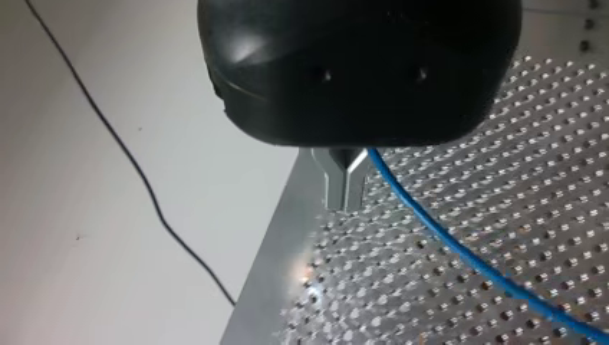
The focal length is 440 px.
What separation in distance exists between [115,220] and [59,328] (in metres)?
0.326

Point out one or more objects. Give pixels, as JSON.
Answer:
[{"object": "blue cable", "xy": [461, 249]}]

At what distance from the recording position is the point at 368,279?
15.89 inches

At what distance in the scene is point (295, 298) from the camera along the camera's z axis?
413 millimetres

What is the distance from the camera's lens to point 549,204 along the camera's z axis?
39.4 cm

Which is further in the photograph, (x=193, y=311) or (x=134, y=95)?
(x=134, y=95)

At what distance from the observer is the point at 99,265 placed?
1258 millimetres

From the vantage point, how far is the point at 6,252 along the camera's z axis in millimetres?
1367

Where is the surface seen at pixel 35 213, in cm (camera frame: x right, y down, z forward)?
(-88.1, 8.8, 140.7)

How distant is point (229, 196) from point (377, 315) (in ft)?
2.971

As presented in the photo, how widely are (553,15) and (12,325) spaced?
1.485 meters

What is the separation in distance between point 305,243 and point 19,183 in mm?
1432

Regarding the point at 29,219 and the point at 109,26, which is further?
the point at 109,26

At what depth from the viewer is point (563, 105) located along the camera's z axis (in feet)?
1.412

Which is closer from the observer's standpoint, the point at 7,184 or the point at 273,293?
the point at 273,293

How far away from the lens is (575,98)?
43.1cm

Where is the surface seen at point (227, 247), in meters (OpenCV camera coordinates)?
(-0.220, 0.166, 1.170)

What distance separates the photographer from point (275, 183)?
1.191 meters
